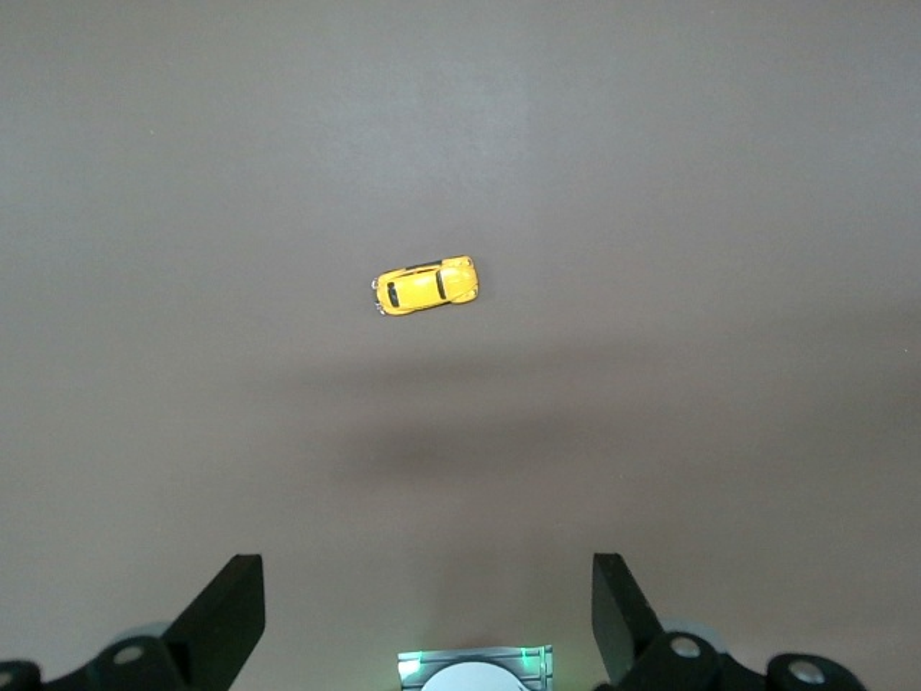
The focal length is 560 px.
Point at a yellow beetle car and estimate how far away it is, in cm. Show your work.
Location: (405, 291)
Opposite edges: (375, 296), (476, 276)
Size in the image = sqrt((476 - 375)**2 + (296 - 276)**2) = 103 px
True size ~ 10.8 cm
Distance from the camera = focal length * true size / size in the image = 560 * 10.8 / 103 = 58.7 cm
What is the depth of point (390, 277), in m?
0.58
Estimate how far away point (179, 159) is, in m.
0.57
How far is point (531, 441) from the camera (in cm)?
63.9
